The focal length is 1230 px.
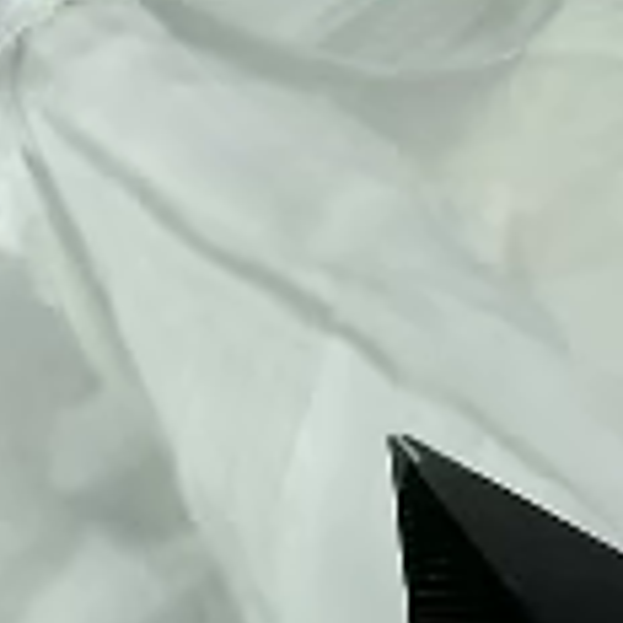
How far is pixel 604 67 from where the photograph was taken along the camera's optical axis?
45.2 centimetres

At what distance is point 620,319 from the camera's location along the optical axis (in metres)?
0.413

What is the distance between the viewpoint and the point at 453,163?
1.484 ft

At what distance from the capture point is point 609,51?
0.457 metres

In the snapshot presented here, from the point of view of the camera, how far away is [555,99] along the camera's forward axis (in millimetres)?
451

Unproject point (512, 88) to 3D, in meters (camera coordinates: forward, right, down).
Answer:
(0.454, 0.071, -0.079)

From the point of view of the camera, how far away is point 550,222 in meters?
0.434

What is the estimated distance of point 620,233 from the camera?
0.424 m

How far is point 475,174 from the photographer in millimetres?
451

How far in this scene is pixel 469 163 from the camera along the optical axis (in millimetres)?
452
